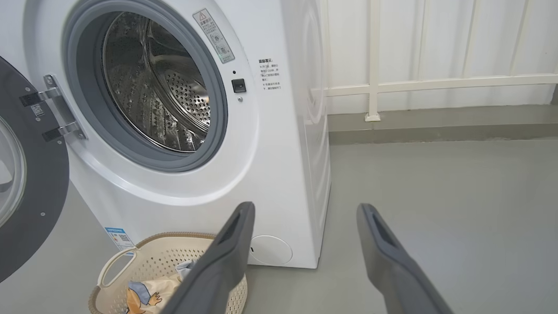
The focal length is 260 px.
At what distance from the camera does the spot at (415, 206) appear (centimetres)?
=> 75.6 centimetres
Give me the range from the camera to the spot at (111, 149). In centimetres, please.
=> 58.6 centimetres
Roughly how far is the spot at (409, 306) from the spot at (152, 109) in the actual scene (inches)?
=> 30.6 inches
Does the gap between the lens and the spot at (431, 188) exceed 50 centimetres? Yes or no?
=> Yes
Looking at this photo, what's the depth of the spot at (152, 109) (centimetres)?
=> 72.3 centimetres
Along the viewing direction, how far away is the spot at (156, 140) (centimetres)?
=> 65.2 centimetres
